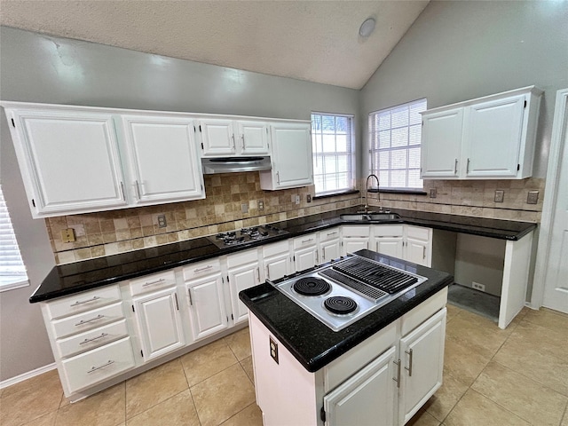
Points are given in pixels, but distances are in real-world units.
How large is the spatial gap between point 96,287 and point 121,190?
2.51 ft

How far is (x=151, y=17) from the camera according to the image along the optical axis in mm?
2023

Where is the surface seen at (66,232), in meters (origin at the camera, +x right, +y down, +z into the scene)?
(-1.86, 0.16, 2.08)

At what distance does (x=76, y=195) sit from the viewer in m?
1.86

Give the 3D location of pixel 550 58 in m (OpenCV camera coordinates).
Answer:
(2.44, -1.42, 2.22)

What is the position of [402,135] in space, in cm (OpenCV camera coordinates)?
(172, -113, 352)

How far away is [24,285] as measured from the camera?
2025 millimetres

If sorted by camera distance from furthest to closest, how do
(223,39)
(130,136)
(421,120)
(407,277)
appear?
(421,120) → (223,39) → (130,136) → (407,277)

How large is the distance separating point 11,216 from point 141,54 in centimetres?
175

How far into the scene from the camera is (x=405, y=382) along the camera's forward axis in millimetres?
1333

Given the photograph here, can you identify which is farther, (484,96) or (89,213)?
(484,96)

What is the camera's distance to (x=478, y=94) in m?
2.68

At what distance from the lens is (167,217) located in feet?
8.22

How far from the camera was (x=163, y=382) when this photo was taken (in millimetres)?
2004

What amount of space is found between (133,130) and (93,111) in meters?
0.27

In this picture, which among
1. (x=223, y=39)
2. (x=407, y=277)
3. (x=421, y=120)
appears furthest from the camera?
(x=421, y=120)

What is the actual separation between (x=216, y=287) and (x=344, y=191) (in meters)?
2.61

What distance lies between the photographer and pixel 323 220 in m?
3.25

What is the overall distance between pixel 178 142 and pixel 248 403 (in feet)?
7.14

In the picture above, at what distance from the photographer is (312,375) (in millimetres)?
935

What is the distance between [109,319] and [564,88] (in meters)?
4.33

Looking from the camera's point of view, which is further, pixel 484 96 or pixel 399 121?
pixel 399 121

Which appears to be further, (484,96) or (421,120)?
(421,120)
